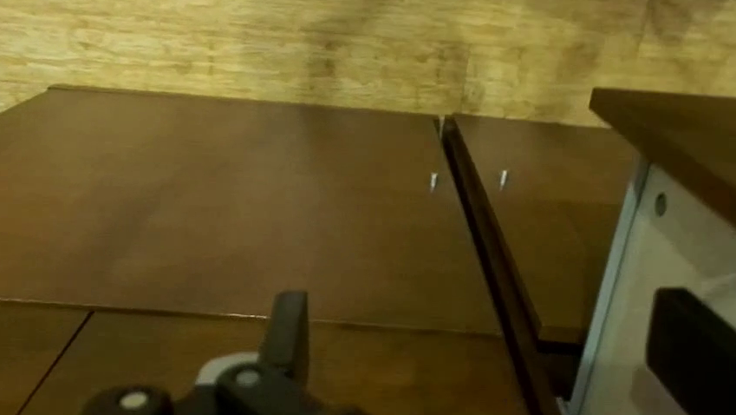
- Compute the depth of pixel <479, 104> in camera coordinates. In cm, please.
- 121.7 cm.
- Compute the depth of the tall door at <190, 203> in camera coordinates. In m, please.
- 0.746 m.
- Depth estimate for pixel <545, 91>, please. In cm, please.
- 120.8 cm.
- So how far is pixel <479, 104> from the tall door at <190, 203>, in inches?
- 25.9 in.
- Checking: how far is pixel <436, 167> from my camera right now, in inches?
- 36.8 in.
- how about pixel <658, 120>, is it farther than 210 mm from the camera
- Yep.
